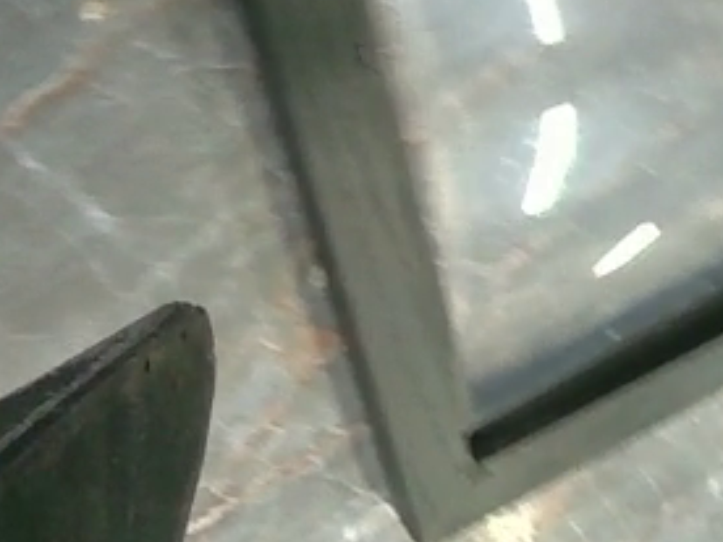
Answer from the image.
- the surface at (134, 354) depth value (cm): 13
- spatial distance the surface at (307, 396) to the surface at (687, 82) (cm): 10
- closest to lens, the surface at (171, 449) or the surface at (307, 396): surface at (171, 449)
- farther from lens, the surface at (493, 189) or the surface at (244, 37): surface at (493, 189)
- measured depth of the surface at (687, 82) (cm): 23
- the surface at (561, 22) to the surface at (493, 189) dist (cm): 4
